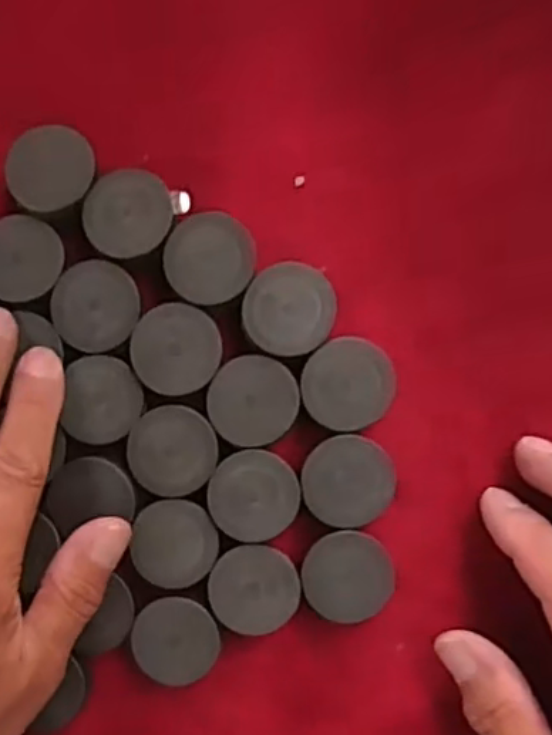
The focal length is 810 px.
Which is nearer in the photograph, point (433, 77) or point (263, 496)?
point (263, 496)

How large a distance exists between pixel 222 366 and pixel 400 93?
0.115 m

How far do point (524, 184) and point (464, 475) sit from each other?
0.344ft

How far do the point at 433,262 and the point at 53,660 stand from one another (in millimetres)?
197

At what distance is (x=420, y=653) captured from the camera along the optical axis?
0.293 meters

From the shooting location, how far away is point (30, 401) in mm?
281

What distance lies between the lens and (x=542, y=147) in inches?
12.73

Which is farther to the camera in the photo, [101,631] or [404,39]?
[404,39]

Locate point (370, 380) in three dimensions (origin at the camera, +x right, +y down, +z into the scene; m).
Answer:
(0.032, 0.007, 0.300)

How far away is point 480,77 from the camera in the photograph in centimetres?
32.6

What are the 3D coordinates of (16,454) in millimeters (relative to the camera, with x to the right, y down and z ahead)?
(-88, 29, 267)

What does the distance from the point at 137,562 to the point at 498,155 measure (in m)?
0.193

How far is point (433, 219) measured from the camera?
0.319 meters

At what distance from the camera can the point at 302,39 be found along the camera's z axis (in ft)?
1.079

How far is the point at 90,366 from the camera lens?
300 mm

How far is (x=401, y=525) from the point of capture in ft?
0.990

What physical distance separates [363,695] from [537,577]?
0.077m

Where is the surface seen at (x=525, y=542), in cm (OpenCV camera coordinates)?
(8.2, 6.0, 27.5)

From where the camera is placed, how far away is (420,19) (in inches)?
12.89

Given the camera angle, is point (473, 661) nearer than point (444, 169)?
Yes

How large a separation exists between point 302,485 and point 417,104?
0.464ft
